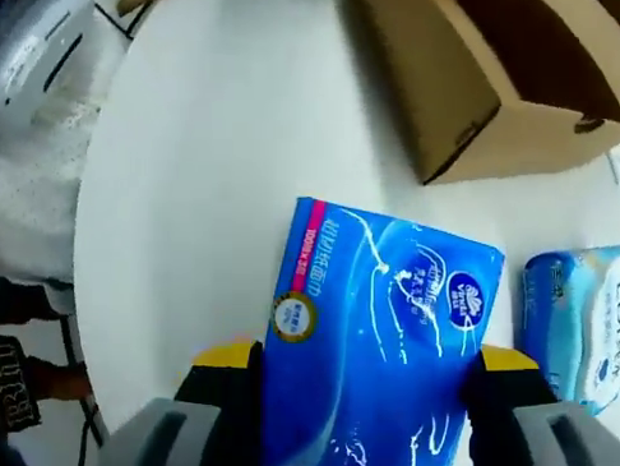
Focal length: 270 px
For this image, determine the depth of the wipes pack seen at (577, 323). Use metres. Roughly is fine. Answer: 0.09 metres.
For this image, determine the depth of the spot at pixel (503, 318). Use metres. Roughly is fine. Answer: 0.14 metres.
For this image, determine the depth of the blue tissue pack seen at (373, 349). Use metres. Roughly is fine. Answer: 0.08 metres.
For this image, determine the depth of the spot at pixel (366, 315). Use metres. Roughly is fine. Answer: 0.09 metres.
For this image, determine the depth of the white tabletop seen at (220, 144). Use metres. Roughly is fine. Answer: 0.18 metres.
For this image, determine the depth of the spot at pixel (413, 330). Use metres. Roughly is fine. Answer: 0.08 metres.
